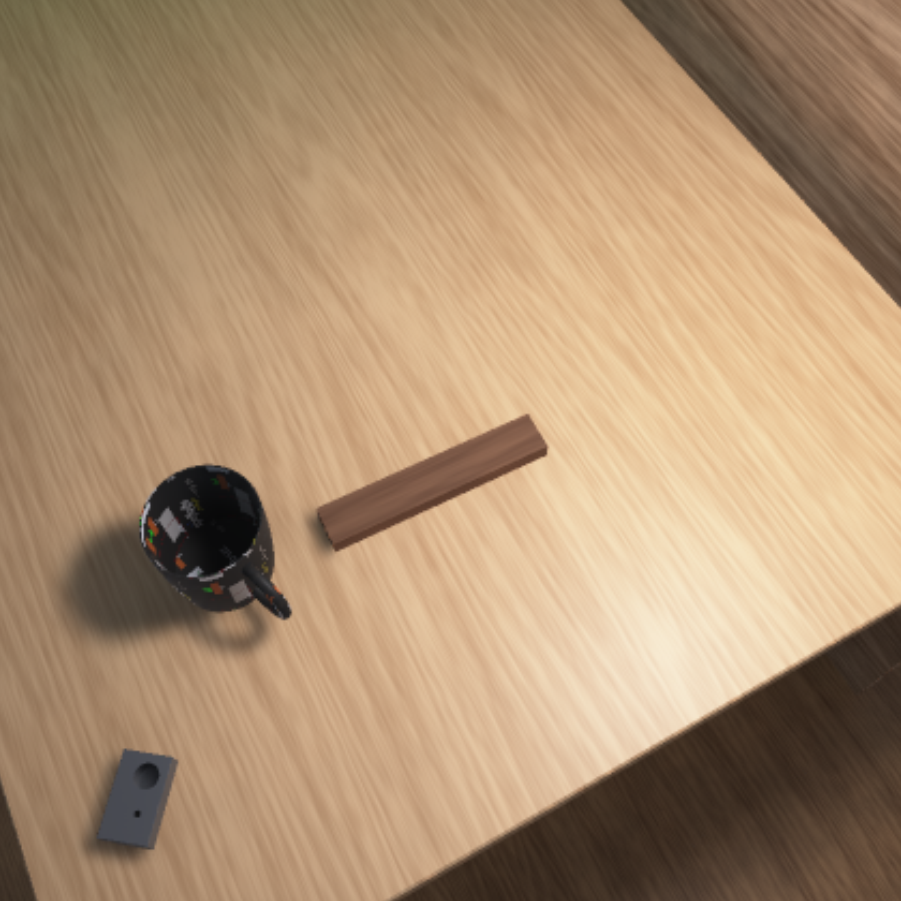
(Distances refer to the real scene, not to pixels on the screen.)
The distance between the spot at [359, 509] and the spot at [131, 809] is 27.1 centimeters.
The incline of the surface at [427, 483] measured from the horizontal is 0°.
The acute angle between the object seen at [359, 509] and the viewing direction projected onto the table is 65°.
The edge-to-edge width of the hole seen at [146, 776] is 1.8 centimeters.
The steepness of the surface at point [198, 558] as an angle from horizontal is 0°.
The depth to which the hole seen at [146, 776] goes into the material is 1.4 centimeters.
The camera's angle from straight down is 27°.
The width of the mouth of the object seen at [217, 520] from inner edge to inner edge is 8.6 centimeters.
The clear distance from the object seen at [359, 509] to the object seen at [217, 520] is 4.1 centimeters.
